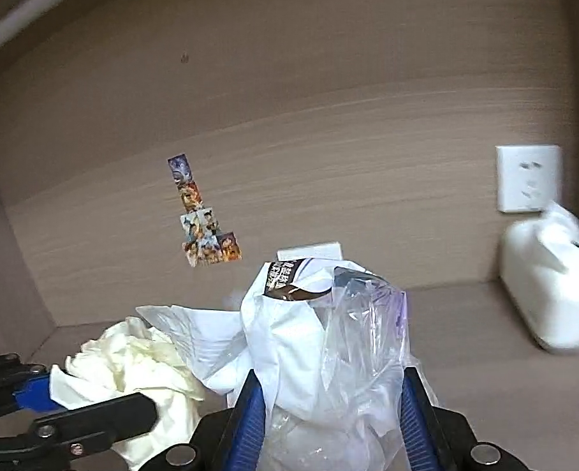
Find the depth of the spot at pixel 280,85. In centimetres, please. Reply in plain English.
The distance from the camera to the spot at pixel 280,85 is 44.0 cm.

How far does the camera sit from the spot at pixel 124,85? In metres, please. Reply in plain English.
The camera sees the spot at pixel 124,85 at a depth of 0.472 m.

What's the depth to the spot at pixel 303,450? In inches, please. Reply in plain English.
The range from the camera to the spot at pixel 303,450 is 4.3 in.

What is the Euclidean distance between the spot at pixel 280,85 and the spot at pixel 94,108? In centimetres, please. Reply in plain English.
The straight-line distance between the spot at pixel 280,85 and the spot at pixel 94,108 is 27.1 cm.

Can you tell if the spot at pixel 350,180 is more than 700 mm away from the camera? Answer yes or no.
No.

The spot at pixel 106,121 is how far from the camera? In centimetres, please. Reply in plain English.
The estimated depth of the spot at pixel 106,121 from the camera is 49.7 cm.

